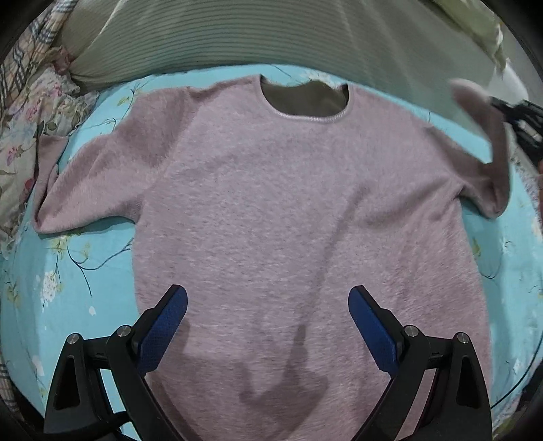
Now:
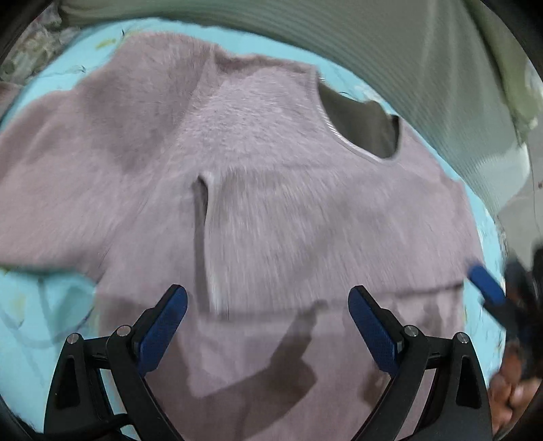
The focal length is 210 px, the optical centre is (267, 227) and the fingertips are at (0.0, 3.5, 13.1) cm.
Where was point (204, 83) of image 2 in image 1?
[187, 111]
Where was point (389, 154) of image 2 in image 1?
[334, 113]
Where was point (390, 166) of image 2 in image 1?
[334, 120]
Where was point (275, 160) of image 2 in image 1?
[233, 141]
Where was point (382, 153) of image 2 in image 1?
[327, 113]
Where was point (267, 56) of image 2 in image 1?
[224, 80]
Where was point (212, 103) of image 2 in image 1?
[194, 121]
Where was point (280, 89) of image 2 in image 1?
[234, 100]
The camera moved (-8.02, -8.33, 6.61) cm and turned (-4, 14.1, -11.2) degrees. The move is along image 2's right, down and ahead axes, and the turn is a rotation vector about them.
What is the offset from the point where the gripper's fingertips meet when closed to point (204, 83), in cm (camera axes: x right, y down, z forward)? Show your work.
In image 1: (187, 111)
Lens distortion: too large to triangulate
Depth by eye ≈ 13.7 cm
Right of the camera ≈ -5.1 cm
Down from the camera ≈ -11.9 cm
Offset = (right, down, depth) - fingertips = (-5.1, -11.9, 13.7) - (0.0, 3.5, 13.1) = (-5.1, -15.4, 0.6) cm
If I closed now, would that point be between the fingertips? no
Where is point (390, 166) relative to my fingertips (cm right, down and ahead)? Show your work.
In image 1: (334, 120)
Lens distortion: too large to triangulate
Depth by eye ≈ 20.2 cm
Right of the camera ≈ 14.1 cm
Down from the camera ≈ -7.0 cm
Offset = (right, down, depth) - fingertips = (14.1, -7.0, 20.2) - (0.0, 3.5, 13.1) = (14.1, -10.5, 7.1) cm
If I closed now, would that point be between the fingertips? no
